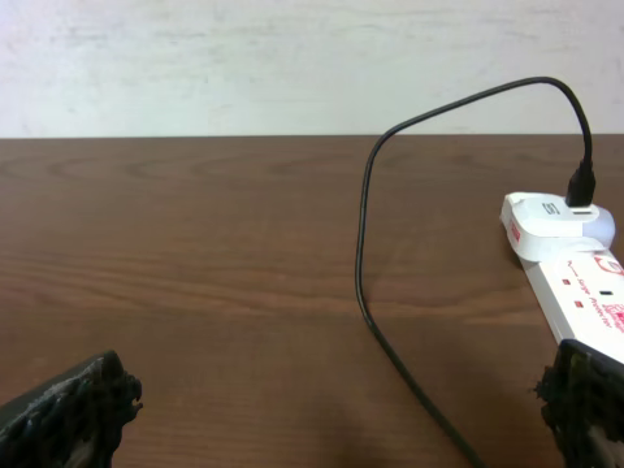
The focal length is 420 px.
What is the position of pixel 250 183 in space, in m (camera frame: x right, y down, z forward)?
(-0.072, -0.059, 0.502)

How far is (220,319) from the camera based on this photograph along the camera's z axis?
32.5cm

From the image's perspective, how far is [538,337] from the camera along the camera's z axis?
0.283 meters

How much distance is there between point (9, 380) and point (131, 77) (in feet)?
1.434

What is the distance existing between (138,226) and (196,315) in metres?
0.162

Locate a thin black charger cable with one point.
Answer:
[359, 247]

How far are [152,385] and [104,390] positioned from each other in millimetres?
211

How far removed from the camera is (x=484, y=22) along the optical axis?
1.640ft

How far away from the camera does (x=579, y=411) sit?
0.076m

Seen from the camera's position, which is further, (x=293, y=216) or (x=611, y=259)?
(x=293, y=216)

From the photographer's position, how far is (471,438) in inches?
9.16

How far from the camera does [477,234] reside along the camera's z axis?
1.262 ft

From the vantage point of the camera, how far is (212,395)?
27.0 centimetres

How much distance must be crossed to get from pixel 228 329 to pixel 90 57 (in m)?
0.475

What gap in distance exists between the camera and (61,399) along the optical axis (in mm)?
78

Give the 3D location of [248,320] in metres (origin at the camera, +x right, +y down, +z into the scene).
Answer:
(-0.047, 0.065, 0.321)

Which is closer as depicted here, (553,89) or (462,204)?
(462,204)
